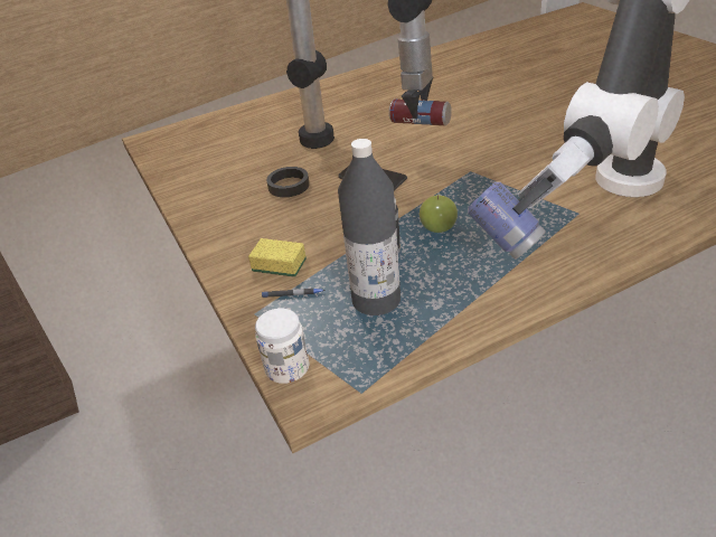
Prompt: What's the depth to the spot at pixel [289, 342]? [metres]
Response: About 0.967 metres from the camera.

Prompt: The jar at [282, 346] vs the spot at pixel [410, 434]: is the first one nearer the camera? Yes or no?
Response: Yes.

Prompt: What is the depth value of the spot at pixel [667, 37]? [metres]
Response: Around 1.118 metres.

Prompt: depth of the spot at pixel [382, 285]
[metres]
Response: About 1.081 metres.

Prompt: depth from camera for the sponge at [278, 257]
[metres]
Response: Roughly 1.214 metres from the viewpoint.

Prompt: closest to cam between the spot at pixel [312, 47] and the spot at pixel [533, 328]?
Response: Should be the spot at pixel [533, 328].

Prompt: At what distance from the camera does the spot at pixel [687, 125] appear? [metres]
Response: Close to 1.538 metres.

